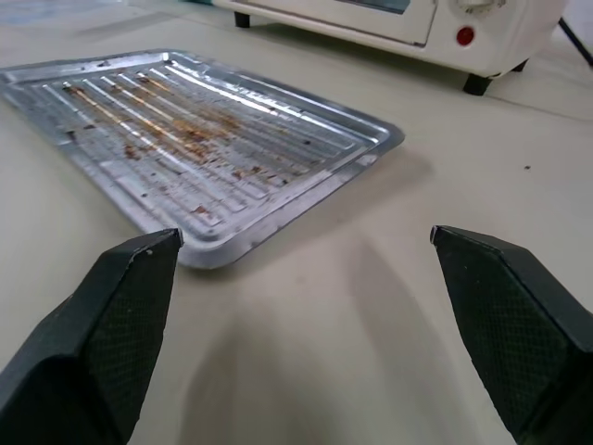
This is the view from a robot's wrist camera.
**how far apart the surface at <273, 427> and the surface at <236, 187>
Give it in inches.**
distance from the surface at <273, 427> to the surface at <236, 187> is roughly 3.9 in

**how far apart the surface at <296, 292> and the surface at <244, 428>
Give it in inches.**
distance from the surface at <296, 292> to the surface at <244, 428> is roughly 1.8 in

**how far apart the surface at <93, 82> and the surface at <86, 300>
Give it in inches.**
distance from the surface at <93, 82> to the surface at <86, 300> is roughly 9.1 in

